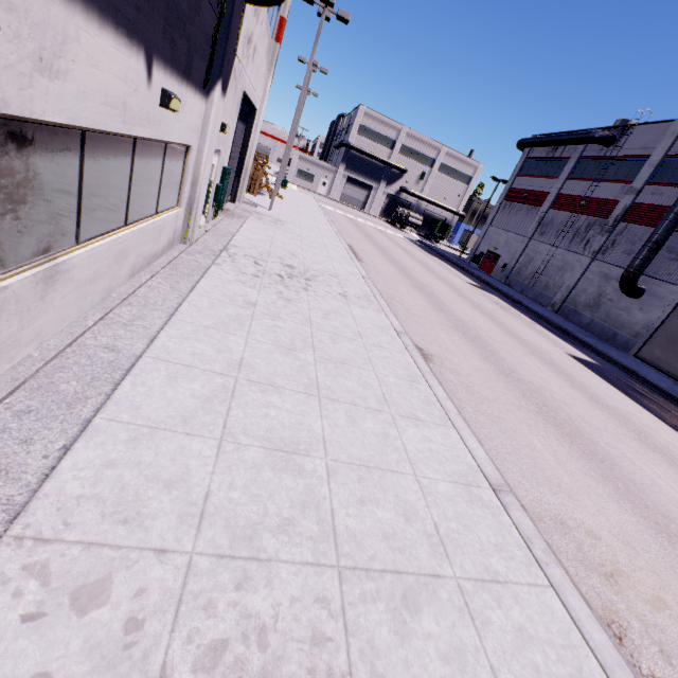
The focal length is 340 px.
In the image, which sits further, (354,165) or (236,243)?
(354,165)

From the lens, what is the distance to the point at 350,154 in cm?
5872

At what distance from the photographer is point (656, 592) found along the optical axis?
4566mm

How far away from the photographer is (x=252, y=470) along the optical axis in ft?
11.7

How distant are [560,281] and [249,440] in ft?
108

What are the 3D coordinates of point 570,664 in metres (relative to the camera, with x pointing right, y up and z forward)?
(2.06, -2.90, 3.02)

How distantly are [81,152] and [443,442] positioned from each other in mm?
6252

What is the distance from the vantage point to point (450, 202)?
64562 mm

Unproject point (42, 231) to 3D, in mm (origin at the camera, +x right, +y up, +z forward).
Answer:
(-3313, 1203, 3793)

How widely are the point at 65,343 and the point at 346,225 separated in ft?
97.5

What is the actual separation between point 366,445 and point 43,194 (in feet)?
15.5

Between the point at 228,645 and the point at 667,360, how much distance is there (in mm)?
18709

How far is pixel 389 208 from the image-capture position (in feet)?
210

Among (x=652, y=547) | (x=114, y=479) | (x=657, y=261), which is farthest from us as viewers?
(x=657, y=261)

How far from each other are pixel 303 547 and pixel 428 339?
8332mm

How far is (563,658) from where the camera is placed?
304 centimetres

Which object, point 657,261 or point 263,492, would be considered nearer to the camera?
point 263,492

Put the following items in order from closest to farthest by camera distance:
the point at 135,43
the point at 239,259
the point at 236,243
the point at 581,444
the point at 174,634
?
the point at 174,634, the point at 135,43, the point at 581,444, the point at 239,259, the point at 236,243

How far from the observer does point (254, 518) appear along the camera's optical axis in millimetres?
3129

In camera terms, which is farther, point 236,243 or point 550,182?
point 550,182

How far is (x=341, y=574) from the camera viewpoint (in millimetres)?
2971

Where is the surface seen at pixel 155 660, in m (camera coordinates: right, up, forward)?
(-1.14, -1.99, 2.09)

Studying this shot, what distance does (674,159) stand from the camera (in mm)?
23250
